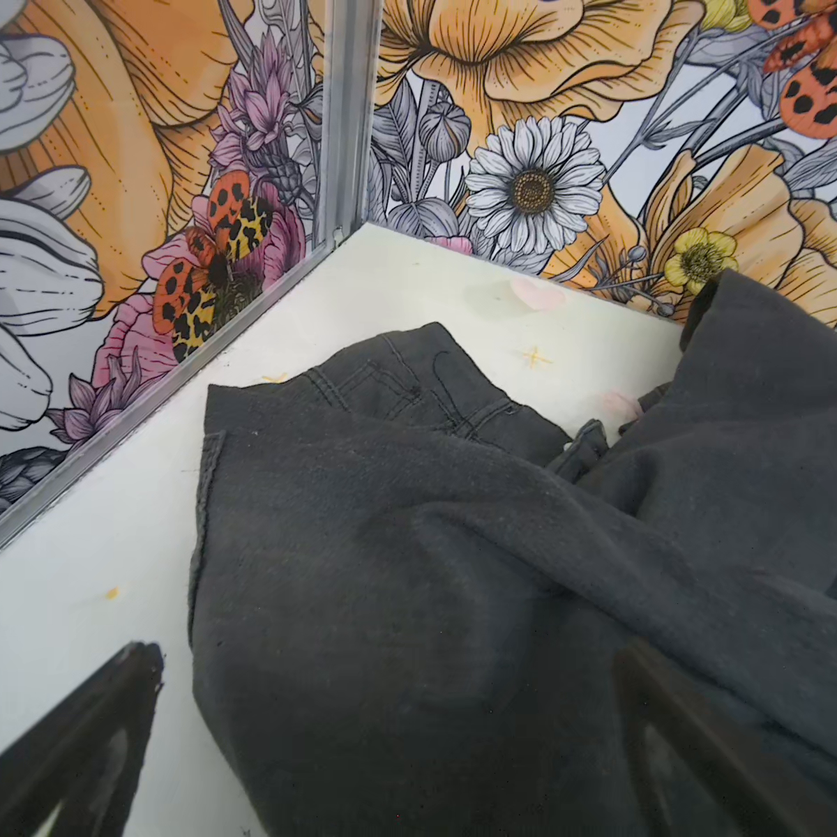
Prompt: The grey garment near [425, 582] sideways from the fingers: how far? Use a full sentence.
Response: The side offset from the fingertips to the grey garment near [425, 582] works out to 1.5cm to the right.

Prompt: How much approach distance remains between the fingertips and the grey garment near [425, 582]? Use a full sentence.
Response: The axial distance from the jaws to the grey garment near [425, 582] is 5.9cm.

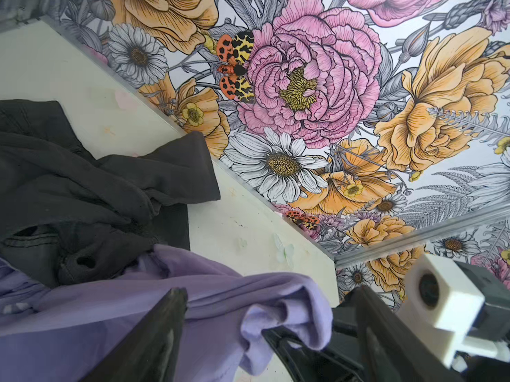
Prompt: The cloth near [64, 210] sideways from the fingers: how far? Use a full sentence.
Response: The side offset from the fingertips to the cloth near [64, 210] works out to 23.1cm to the left.

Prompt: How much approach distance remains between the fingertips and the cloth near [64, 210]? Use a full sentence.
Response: The axial distance from the jaws to the cloth near [64, 210] is 15.5cm.

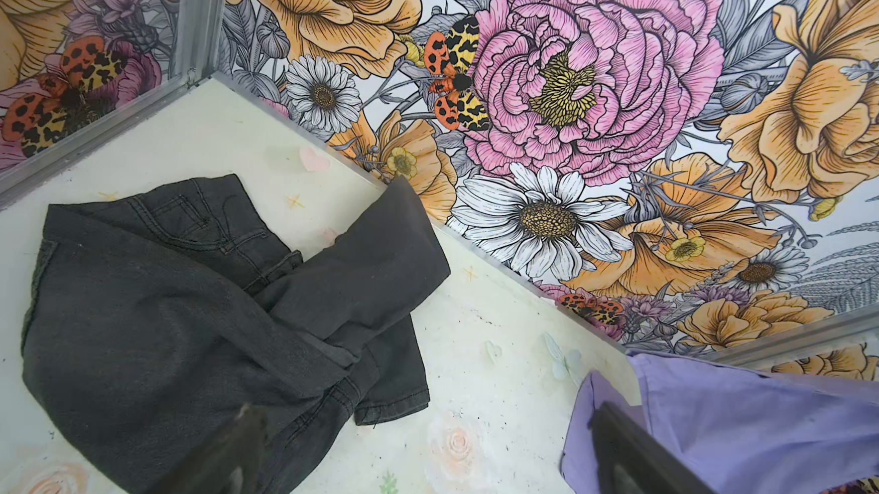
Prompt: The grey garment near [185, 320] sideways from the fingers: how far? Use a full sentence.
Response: The side offset from the fingertips to the grey garment near [185, 320] works out to 20.4cm to the left.

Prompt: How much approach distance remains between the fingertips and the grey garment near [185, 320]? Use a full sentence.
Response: The axial distance from the jaws to the grey garment near [185, 320] is 16.8cm.

